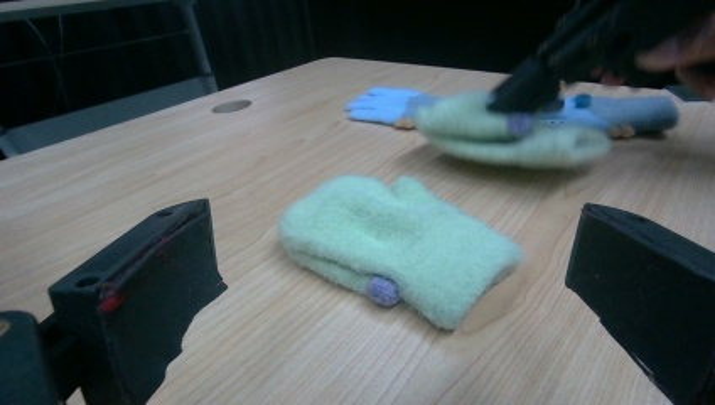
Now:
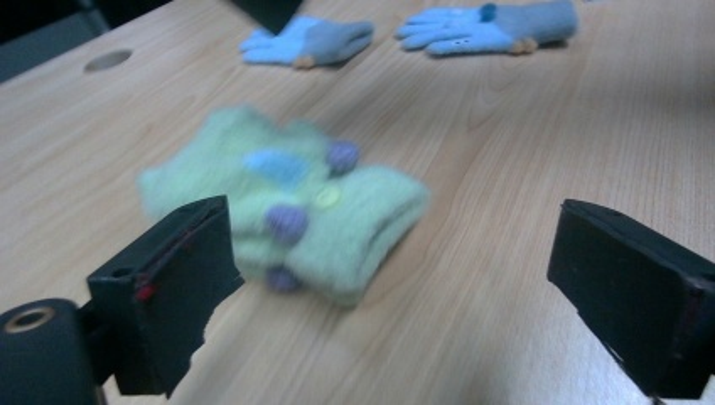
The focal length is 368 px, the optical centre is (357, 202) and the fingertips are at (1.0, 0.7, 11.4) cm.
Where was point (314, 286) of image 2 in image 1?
[417, 306]
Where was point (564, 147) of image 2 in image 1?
[671, 222]
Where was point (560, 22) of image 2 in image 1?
[659, 113]
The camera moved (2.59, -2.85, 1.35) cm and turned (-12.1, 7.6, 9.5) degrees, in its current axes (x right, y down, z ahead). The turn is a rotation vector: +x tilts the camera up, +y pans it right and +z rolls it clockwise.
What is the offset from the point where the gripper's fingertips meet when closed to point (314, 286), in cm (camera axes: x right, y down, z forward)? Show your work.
Same point in image 1: (417, 306)
Lens distortion: small
Without the rotation = (417, 306) rotated by (12.1, -7.6, -9.5) degrees = (376, 218)
Parallax in y = 218 - 286 = -68 px
Pixels from centre = 218 - 202 = 16 px
Depth = (focal length * move down - pixels from centre * move ahead) / parallax = (368 * (-2.85) - 16 * 1.35) / (-68) = (-1048.8 - 21.6) / (-68) = -1070.4 / (-68) = 15.7 cm
Right of the camera = (x - centre x) * depth / focal length = (314 - 357) * 15.7 / 368 = -1.8 cm
Down from the camera = (y - centre y) * depth / focal length = (286 - 202) * 15.7 / 368 = 3.6 cm
From the fingertips = (right, down, depth) - fingertips = (-1.8, 3.6, 15.7) - (1.0, 0.7, 11.4) = (-2.8, 2.9, 4.3) cm
Would the fingertips close on that exact spot? no
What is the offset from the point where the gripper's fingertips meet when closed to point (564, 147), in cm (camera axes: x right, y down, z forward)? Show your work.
Same point in image 1: (671, 222)
Lens distortion: small
Without the rotation = (671, 222) rotated by (12.1, -7.6, -9.5) degrees = (594, 101)
Parallax in y = 101 - 147 = -46 px
Pixels from centre = 101 - 202 = -101 px
Depth = (focal length * move down - pixels from centre * move ahead) / parallax = (368 * (-2.85) - (-101) * 1.35) / (-46) = (-1048.8 - (-136.35)) / (-46) = -912.45 / (-46) = 19.8 cm
Right of the camera = (x - centre x) * depth / focal length = (564 - 357) * 19.8 / 368 = 11.1 cm
Down from the camera = (y - centre y) * depth / focal length = (147 - 202) * 19.8 / 368 = -3.0 cm
From the fingertips = (right, down, depth) - fingertips = (11.1, -3.0, 19.8) - (1.0, 0.7, 11.4) = (10.1, -3.7, 8.4) cm
Would the fingertips close on that exact spot? no
